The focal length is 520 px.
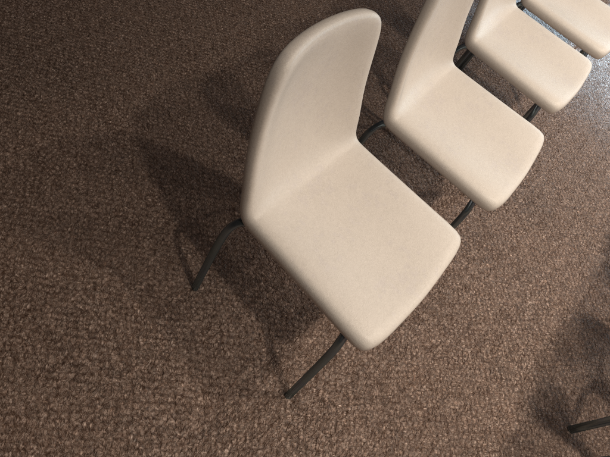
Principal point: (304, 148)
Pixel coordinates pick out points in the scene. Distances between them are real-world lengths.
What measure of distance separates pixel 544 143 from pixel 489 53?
782 mm

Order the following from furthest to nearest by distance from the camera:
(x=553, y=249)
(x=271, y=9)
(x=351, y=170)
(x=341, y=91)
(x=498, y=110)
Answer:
1. (x=271, y=9)
2. (x=553, y=249)
3. (x=498, y=110)
4. (x=351, y=170)
5. (x=341, y=91)

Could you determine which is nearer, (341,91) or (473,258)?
(341,91)

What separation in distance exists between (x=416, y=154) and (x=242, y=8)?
104 centimetres

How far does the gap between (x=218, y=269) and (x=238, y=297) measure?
0.35ft

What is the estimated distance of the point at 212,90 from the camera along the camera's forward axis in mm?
2067

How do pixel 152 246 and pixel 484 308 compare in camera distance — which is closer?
pixel 152 246

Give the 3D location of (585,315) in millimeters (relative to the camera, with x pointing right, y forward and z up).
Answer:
(1058, 1966, -632)

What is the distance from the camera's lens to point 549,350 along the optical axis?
1.83 m

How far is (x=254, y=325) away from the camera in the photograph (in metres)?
1.57

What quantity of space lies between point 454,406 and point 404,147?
99 centimetres

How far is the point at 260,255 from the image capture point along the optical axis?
171cm

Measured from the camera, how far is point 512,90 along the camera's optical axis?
268 centimetres

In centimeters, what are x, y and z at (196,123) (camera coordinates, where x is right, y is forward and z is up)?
(-41, 195, 9)

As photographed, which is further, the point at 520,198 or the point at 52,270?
the point at 520,198

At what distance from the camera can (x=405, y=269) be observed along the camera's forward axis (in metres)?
1.30

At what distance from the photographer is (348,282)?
47.9 inches

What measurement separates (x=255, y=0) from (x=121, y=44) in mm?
702

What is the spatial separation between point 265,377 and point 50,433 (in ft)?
1.82

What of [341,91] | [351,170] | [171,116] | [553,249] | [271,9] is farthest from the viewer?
[271,9]

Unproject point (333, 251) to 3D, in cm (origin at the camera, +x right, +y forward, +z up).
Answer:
(7, 126, -25)

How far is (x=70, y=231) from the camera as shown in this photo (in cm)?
157

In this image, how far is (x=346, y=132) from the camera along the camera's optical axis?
4.73ft
